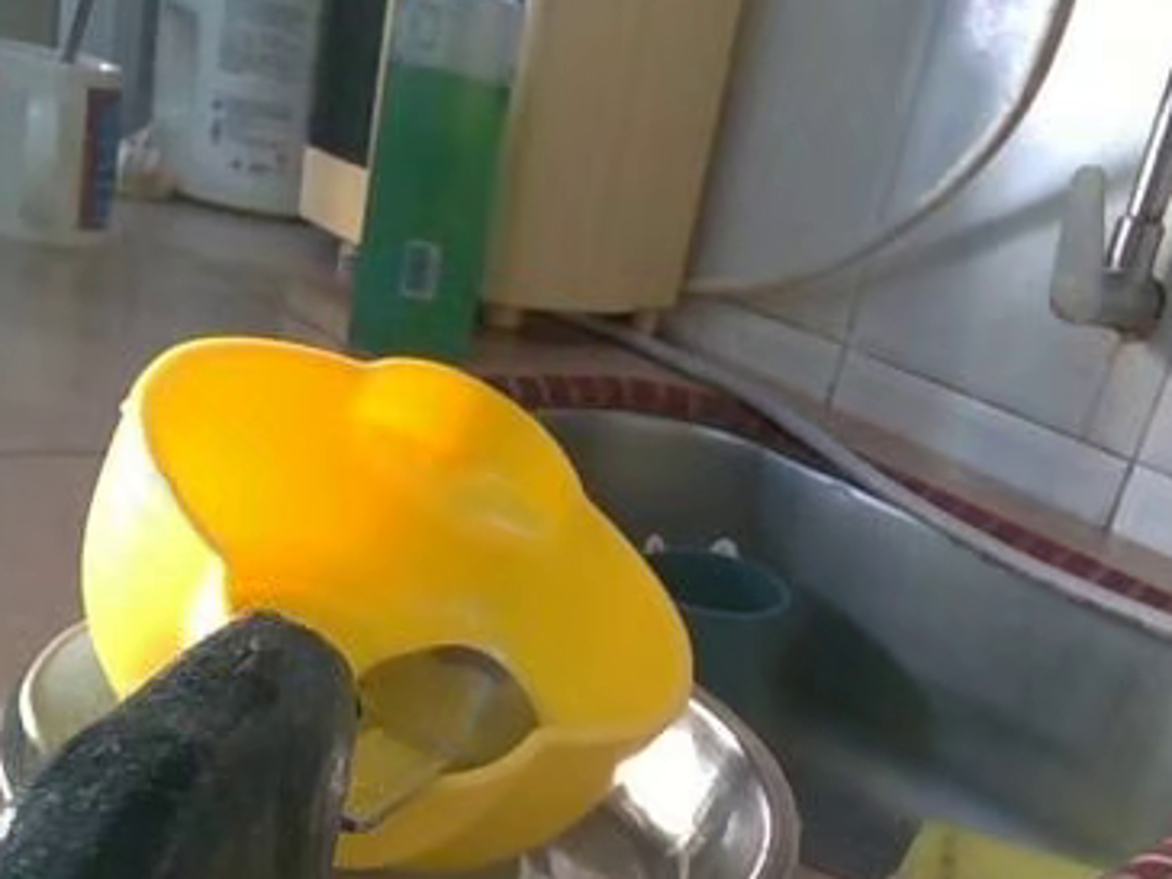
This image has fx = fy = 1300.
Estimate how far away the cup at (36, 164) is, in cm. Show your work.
Physical size ≈ 9.8 cm
Edge pixels: (33, 238), (43, 45)
Size in pixels = √((43 - 33)² + (238 - 45)²) = 193 px
Depth = focal length · physical size / size in pixels = 1300 · 9.8 / 193 = 66.0 cm
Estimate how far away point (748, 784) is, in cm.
26.5
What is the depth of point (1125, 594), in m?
0.568
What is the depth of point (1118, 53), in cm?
64.0
